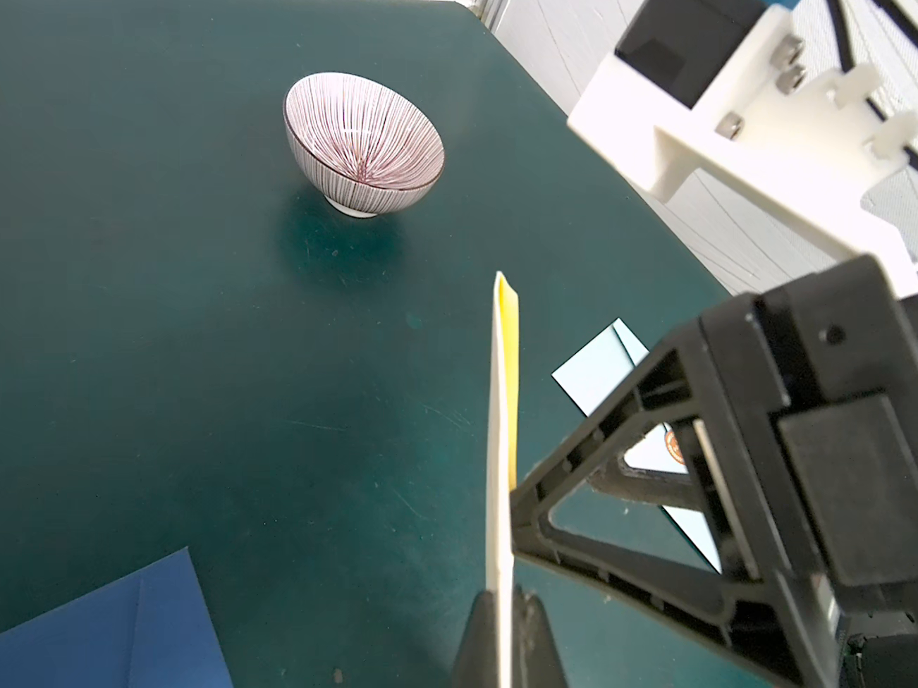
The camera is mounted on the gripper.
Tell me the distance between the camera and the striped bowl.
1: 763 mm 2: 1538 mm 3: 378 mm
Answer: 3
How wide is the striped bowl from the gripper's point of view?
1: 112 mm 2: 61 mm
Answer: 1
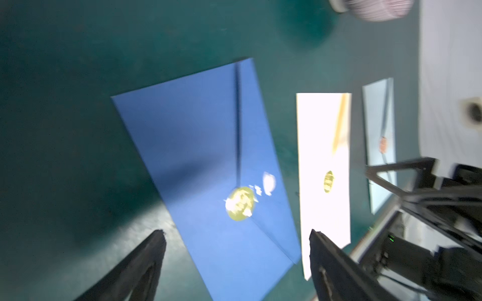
Tell me the distance between the camera and the round gold seal.
1: 157 mm 2: 49 mm 3: 106 mm 4: 72 mm
Answer: 1
How wide is the round gold seal from the gripper's point of view?
1: 54 mm 2: 30 mm 3: 98 mm 4: 17 mm
Answer: 2
